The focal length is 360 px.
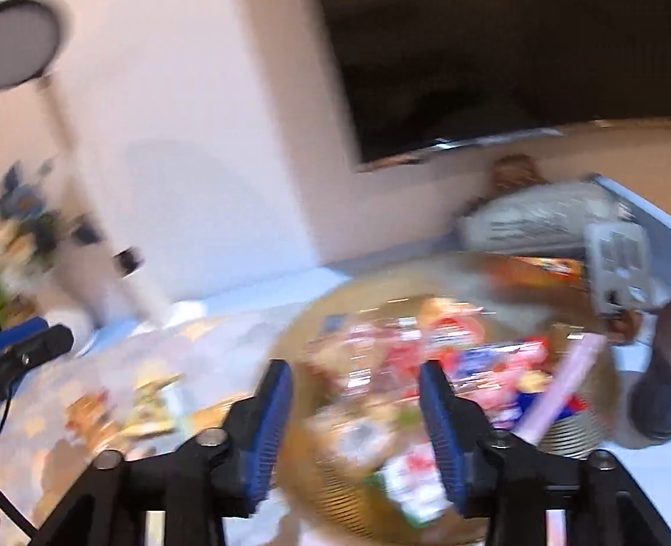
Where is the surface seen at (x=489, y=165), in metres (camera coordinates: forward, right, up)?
(0.458, 0.215, 0.152)

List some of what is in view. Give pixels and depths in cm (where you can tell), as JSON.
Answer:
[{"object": "grey bag", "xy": [542, 219], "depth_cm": 37.2}, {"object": "wall television", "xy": [530, 2], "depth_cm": 25.9}, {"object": "box", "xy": [618, 266], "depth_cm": 26.0}, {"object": "round woven basket", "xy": [577, 431]}]

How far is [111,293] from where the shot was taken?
0.570 meters

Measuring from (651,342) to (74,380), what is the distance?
0.711m

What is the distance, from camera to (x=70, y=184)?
453 millimetres

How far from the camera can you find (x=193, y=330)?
45.7 centimetres

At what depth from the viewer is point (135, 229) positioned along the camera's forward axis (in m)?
0.502

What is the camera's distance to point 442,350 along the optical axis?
0.736 ft

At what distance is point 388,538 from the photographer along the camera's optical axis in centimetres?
19.8

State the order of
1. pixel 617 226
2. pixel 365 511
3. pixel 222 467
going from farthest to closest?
pixel 617 226, pixel 365 511, pixel 222 467

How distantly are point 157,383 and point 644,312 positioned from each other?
519mm

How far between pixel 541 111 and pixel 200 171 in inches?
17.27

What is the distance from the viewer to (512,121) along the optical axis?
1.091 feet

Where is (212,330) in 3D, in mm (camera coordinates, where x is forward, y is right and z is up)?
(447, -161, -75)

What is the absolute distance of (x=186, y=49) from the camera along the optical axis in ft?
1.217

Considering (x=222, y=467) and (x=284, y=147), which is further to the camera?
(x=284, y=147)

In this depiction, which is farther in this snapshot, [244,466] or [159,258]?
[159,258]

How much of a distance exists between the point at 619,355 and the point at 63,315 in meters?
0.791
